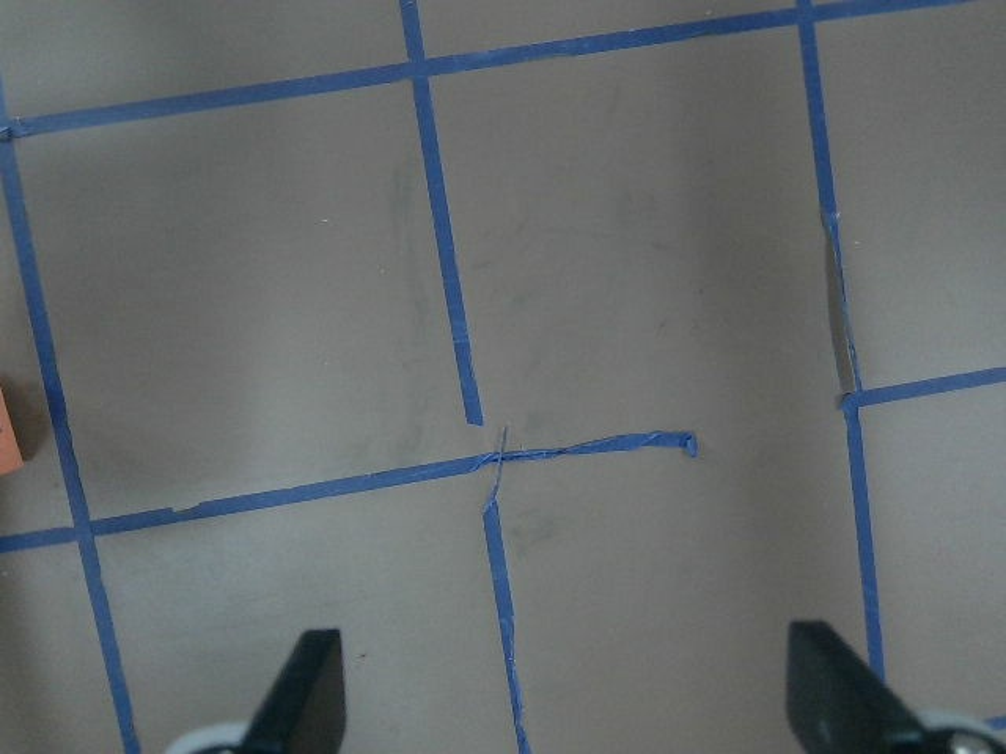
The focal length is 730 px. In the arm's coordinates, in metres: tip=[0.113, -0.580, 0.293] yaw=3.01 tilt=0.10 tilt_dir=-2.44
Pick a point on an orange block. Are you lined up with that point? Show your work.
Orange block: pixel (11, 462)
Going straight down, the gripper lands at: (497, 460)
Gap right in the image ≈ -0.273 m
Gap up in the image ≈ 0.011 m
Image right, in the arm's axes = (cos(yaw), sin(yaw)) = (cos(3.01), sin(3.01)) = (-0.991, 0.131)
Image up, in the arm's axes = (-sin(yaw), cos(yaw)) = (-0.131, -0.991)
Move = gap right * image right + gap up * image up = -0.273 * (-0.991, 0.131) + 0.011 * (-0.131, -0.991) = (0.269, -0.047) m
New position = tip + move = (0.113, -0.580) + (0.269, -0.047) = (0.382, -0.627) m
Distance to move = sqrt(0.269^2 + (-0.047)^2) = 0.273 m
Lined up (within 0.02 m)? 0.273 >= 0.02, so no
